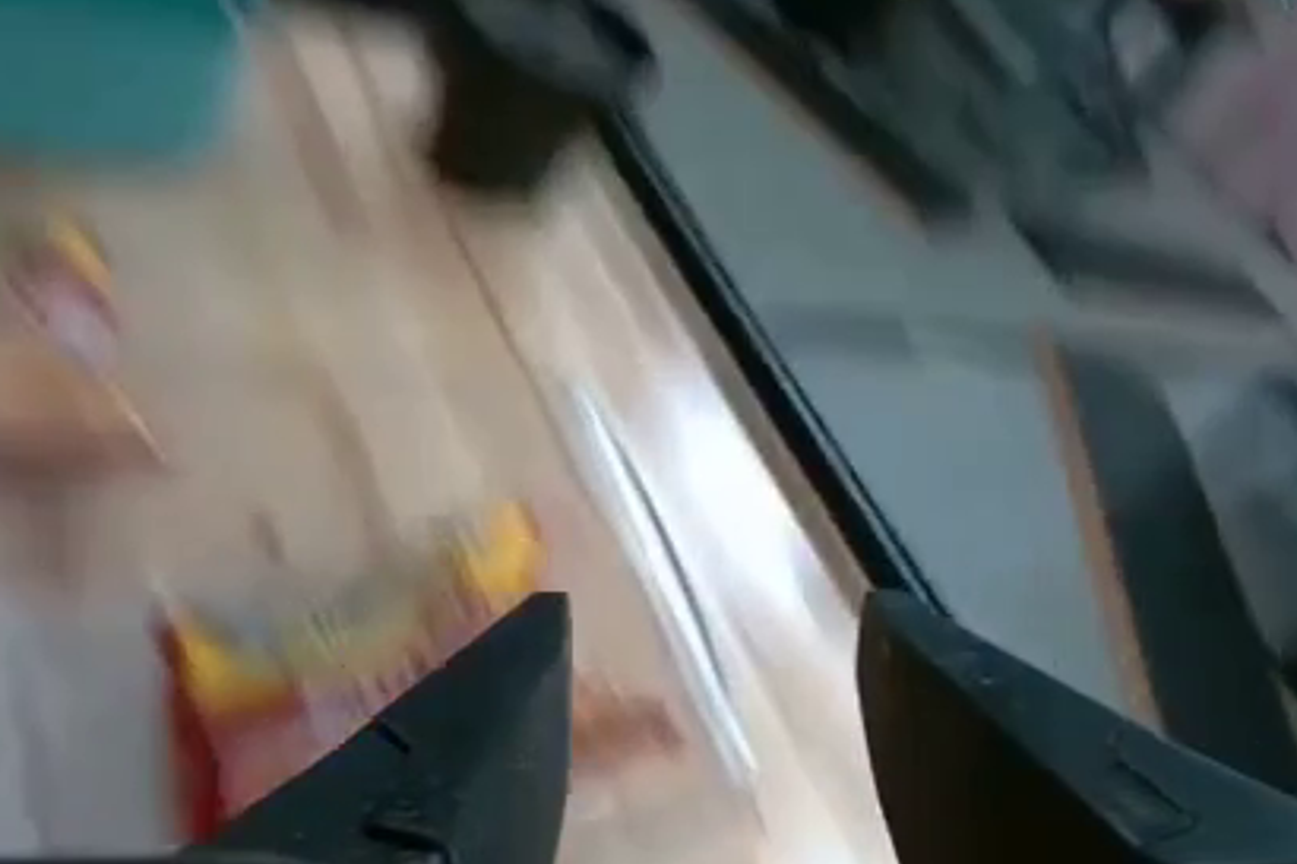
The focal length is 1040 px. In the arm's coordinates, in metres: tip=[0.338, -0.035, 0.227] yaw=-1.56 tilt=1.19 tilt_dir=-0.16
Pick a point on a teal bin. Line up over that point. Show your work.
Teal bin: at (33, 36)
Spot straight below the gripper: below the picture
Error right in the picture ≈ -0.193 m
Error up in the picture ≈ 0.316 m
Picture right, in the arm's axes = (cos(yaw), sin(yaw)) = (cos(-1.56), sin(-1.56)) = (0.011, -1.000)
Picture up, in the arm's axes = (-sin(yaw), cos(yaw)) = (1.000, 0.011)
Move = error right · picture right + error up · picture up = -0.193 · (0.011, -1.000) + 0.316 · (1.000, 0.011) = (0.314, 0.196) m
Target = tip + move = (0.338, -0.035) + (0.314, 0.196) = (0.652, 0.161) m
Length of the move = √(0.314² + 0.196²) = 0.370 m
Lined up to begin with (within 0.02 m)? 0.370 ≥ 0.02, so no
